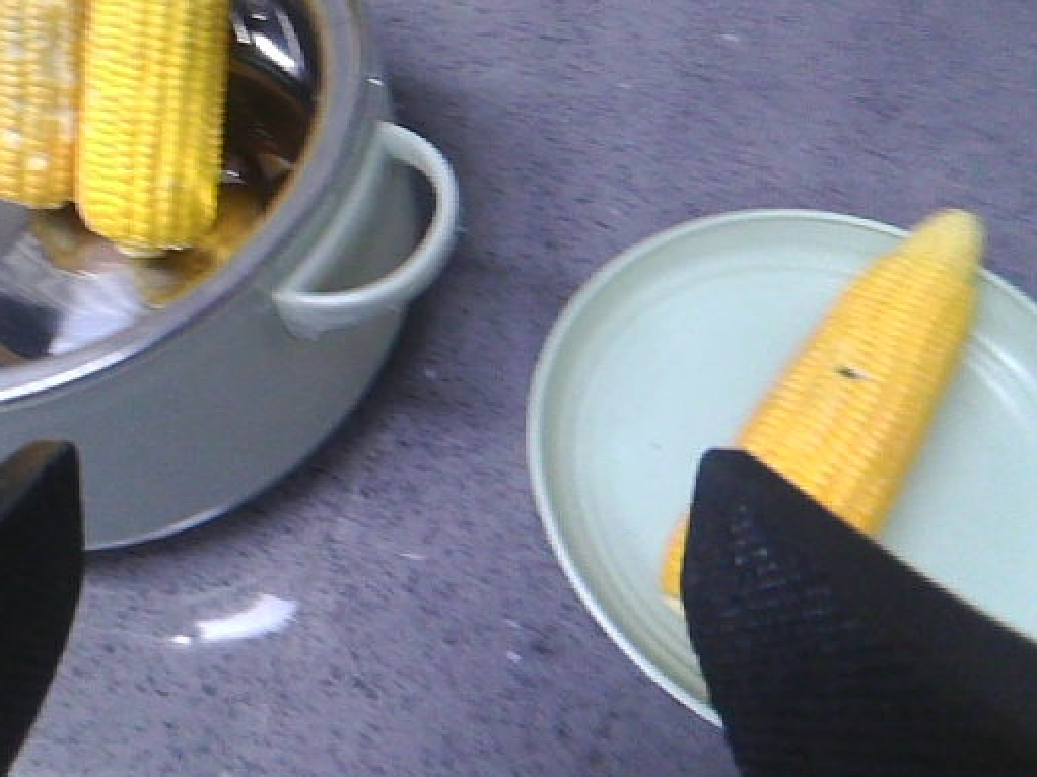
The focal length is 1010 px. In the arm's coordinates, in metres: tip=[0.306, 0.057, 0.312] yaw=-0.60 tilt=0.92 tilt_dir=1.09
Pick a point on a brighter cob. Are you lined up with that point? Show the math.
Brighter cob: at (843, 422)
Going straight down, the gripper lands at: (489, 748)
Gap right in the picture ≈ 0.117 m
Gap up in the picture ≈ 0.089 m
Picture right, in the arm's axes = (cos(yaw), sin(yaw)) = (cos(-0.60), sin(-0.60)) = (0.825, -0.565)
Picture up, in the arm's axes = (-sin(yaw), cos(yaw)) = (0.565, 0.825)
Move = gap right × picture right + gap up × picture up = 0.117 × (0.825, -0.565) + 0.089 × (0.565, 0.825) = (0.147, 0.007) m
New position = tip + move = (0.306, 0.057) + (0.147, 0.007) = (0.453, 0.064) m
Length of the move = √(0.147² + 0.007²) = 0.147 m
Lined up (within 0.02 m)? 0.147 ≥ 0.02, so no
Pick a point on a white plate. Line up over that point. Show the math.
White plate: at (662, 351)
Going straight down, the gripper lands at: (489, 748)
Gap right in the picture ≈ 0.072 m
Gap up in the picture ≈ 0.138 m
Picture right, in the arm's axes = (cos(yaw), sin(yaw)) = (cos(-0.60), sin(-0.60)) = (0.825, -0.565)
Picture up, in the arm's axes = (-sin(yaw), cos(yaw)) = (0.565, 0.825)
Move = gap right × picture right + gap up × picture up = 0.072 × (0.825, -0.565) + 0.138 × (0.565, 0.825) = (0.137, 0.073) m
New position = tip + move = (0.306, 0.057) + (0.137, 0.073) = (0.443, 0.130) m
Length of the move = √(0.137² + 0.073²) = 0.155 m
Lined up to begin with (within 0.02 m)? 0.155 ≥ 0.02, so no
